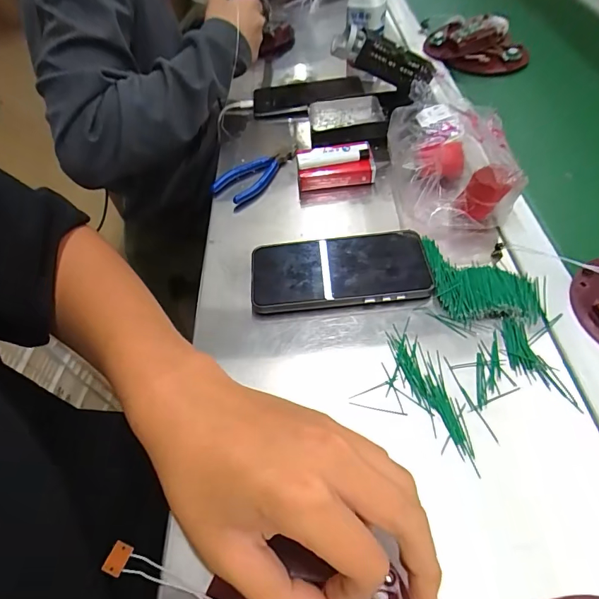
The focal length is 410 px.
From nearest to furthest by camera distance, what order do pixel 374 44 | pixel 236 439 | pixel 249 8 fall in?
pixel 236 439
pixel 374 44
pixel 249 8

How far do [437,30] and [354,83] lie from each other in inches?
6.61

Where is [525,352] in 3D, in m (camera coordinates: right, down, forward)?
(0.176, 0.042, 0.320)

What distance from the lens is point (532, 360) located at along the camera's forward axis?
31.6 centimetres

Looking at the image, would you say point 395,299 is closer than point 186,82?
Yes

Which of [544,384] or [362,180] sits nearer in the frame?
[544,384]

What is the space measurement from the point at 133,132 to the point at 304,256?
286mm

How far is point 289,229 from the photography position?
43.6cm

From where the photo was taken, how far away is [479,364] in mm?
322

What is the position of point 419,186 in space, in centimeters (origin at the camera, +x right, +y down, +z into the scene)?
(11.6, -11.0, 39.8)

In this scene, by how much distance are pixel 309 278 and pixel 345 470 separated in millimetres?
210

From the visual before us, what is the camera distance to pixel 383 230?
0.406 meters

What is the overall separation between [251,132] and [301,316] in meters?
0.339

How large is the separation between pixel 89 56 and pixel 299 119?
0.265 m

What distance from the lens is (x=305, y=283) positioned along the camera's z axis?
0.373 meters

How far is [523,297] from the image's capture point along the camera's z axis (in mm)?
354

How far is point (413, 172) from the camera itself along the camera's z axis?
395 millimetres

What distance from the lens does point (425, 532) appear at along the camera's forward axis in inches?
7.84

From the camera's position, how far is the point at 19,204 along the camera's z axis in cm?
28.8

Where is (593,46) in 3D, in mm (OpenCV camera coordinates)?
(550, -472, 768)

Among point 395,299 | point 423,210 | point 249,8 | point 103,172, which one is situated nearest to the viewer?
point 395,299

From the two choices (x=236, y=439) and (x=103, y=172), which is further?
(x=103, y=172)

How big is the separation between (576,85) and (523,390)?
840mm
